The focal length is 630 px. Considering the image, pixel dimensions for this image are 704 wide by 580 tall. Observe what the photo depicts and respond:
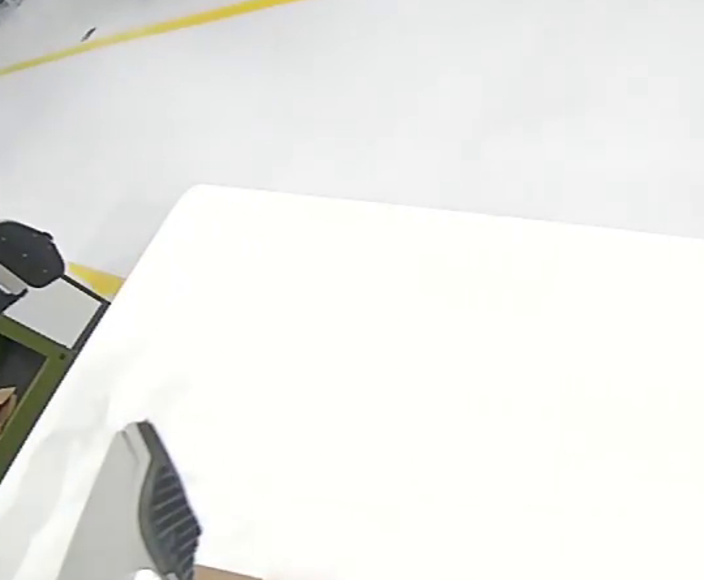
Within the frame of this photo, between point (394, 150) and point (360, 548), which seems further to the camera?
point (394, 150)

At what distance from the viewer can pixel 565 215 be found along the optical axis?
4.256ft

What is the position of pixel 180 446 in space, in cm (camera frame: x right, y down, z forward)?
(-15.6, 14.1, 58.9)

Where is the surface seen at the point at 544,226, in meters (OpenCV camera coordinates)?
(0.139, -0.050, 0.457)

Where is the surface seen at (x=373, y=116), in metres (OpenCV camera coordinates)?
(0.059, -0.514, 1.960)

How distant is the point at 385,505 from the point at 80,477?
375mm

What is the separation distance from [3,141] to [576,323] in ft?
13.85

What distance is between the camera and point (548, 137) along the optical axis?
146.4 centimetres

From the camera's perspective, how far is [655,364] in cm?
34.5

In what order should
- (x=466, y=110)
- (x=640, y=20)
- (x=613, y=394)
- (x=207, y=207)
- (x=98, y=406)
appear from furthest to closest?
(x=466, y=110)
(x=640, y=20)
(x=207, y=207)
(x=98, y=406)
(x=613, y=394)

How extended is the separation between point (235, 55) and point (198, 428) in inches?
98.38

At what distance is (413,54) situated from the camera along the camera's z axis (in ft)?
6.68

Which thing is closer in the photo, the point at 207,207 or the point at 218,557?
the point at 218,557

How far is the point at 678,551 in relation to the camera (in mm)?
280

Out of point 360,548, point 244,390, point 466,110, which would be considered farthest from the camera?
point 466,110

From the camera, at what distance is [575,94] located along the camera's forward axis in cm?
149.4

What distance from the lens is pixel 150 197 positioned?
250.1 centimetres

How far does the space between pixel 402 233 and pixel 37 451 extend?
478mm

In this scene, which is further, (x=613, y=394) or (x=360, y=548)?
(x=360, y=548)

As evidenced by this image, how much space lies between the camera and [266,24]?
9.264 ft

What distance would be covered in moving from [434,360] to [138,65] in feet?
10.92

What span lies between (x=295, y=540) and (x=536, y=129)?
4.245 feet

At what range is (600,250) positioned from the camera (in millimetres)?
414
